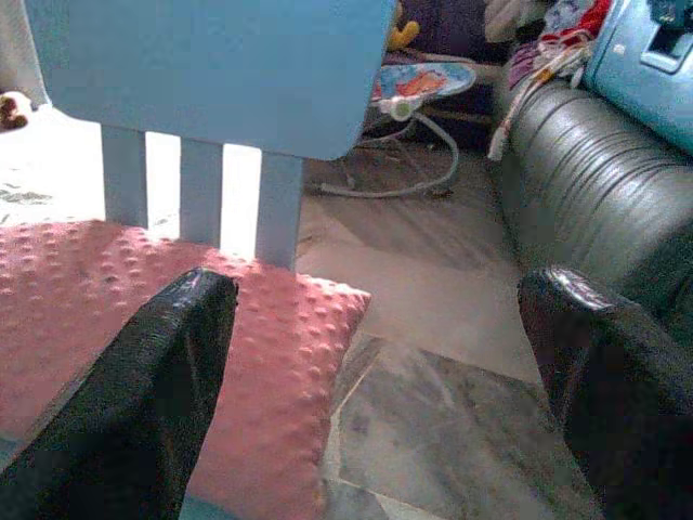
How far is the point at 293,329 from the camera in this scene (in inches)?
14.33

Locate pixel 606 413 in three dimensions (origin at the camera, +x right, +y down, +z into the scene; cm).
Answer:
(4.2, 2.5, 7.1)

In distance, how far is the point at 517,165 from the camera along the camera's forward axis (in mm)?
1035

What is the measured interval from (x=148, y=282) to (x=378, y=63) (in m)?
0.28

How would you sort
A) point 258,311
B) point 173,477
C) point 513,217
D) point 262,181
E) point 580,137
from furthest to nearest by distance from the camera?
point 513,217 → point 580,137 → point 262,181 → point 258,311 → point 173,477

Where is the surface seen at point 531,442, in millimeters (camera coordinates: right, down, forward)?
(310, 307, 738)

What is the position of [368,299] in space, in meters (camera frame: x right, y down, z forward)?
(0.023, 0.042, 0.459)

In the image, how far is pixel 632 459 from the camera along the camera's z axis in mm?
66

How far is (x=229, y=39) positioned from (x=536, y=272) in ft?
1.32

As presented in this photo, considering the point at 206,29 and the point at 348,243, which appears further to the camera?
the point at 348,243

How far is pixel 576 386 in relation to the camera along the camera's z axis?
0.08 meters

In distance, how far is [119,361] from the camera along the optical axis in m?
0.06

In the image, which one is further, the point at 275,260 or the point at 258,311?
the point at 275,260

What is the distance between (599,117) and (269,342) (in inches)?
29.79

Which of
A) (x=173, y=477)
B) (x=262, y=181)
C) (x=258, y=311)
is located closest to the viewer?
(x=173, y=477)

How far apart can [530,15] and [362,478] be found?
4.526 feet

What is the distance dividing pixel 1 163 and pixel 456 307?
4.554ft

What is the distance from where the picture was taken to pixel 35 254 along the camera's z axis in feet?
1.33

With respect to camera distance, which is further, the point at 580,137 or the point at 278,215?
the point at 580,137

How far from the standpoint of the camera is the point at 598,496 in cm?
7.6

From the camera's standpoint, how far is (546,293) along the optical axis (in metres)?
0.09

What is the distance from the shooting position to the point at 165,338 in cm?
6.7

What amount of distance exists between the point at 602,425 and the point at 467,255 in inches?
43.73
